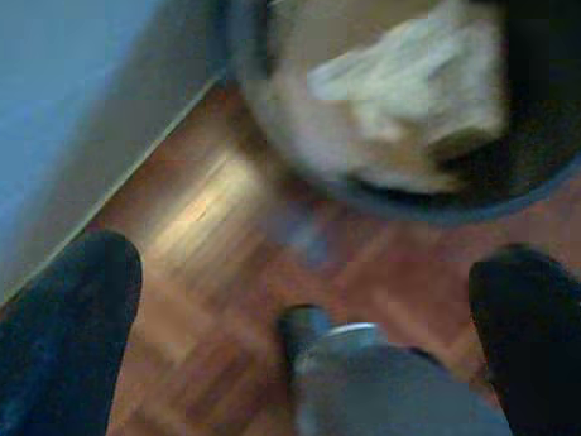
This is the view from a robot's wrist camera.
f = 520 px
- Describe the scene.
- A blurry view looks down at a reddish-brown wooden floor beside a pale wall or panel. At the top right is a dark round container holding crumpled whitish and tan material. Dark gripper fingers reach in from the lower left and right, with a grey shape between them at the bottom.
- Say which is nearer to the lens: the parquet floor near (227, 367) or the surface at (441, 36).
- The surface at (441, 36).
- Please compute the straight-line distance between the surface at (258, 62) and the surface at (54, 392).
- Approximately 0.340 meters.
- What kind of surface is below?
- It is a reddish-brown wooden parquet floor.
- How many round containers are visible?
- One
